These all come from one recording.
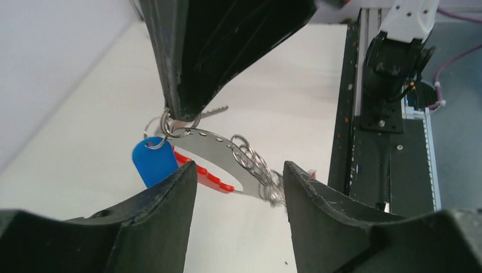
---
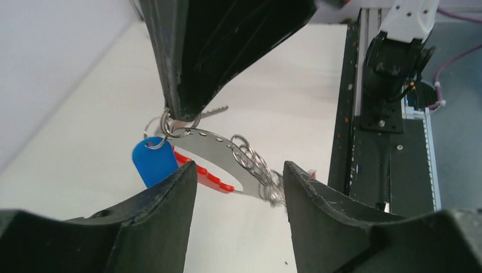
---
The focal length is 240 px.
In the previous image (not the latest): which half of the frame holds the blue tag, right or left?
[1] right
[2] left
[2] left

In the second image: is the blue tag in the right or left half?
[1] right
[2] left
[2] left

